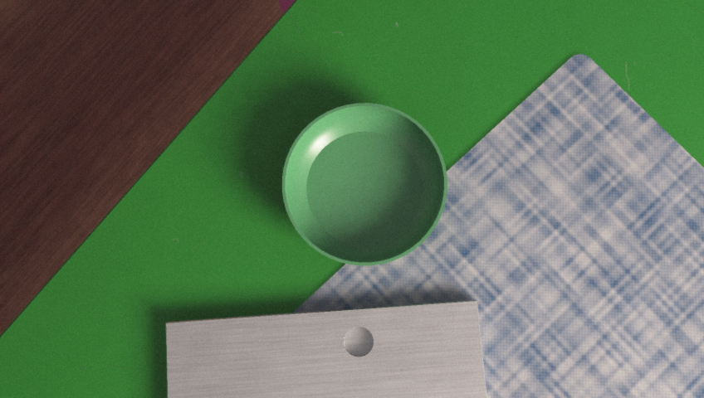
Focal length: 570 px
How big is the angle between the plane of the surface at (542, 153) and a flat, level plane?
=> 0°.
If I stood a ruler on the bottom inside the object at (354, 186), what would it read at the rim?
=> 1.9 cm.
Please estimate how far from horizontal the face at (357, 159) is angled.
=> 0°.
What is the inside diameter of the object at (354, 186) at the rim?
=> 9.4 cm.
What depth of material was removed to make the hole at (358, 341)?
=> 0.5 cm.
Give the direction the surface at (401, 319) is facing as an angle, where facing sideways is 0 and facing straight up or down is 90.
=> 90°.
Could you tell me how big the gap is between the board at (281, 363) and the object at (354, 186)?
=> 2.7 cm.
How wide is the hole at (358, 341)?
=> 1.8 cm.
